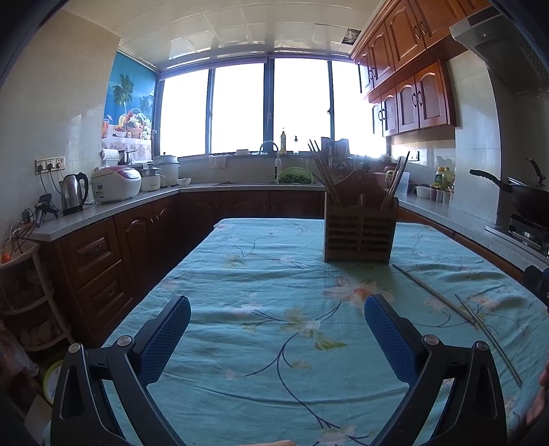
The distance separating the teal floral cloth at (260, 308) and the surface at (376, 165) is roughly 201 cm.
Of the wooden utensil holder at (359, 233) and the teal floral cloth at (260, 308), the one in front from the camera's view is the teal floral cloth.
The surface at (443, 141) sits 107 cm from the camera.
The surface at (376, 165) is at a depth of 183 cm.
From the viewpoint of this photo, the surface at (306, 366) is 18 cm away.
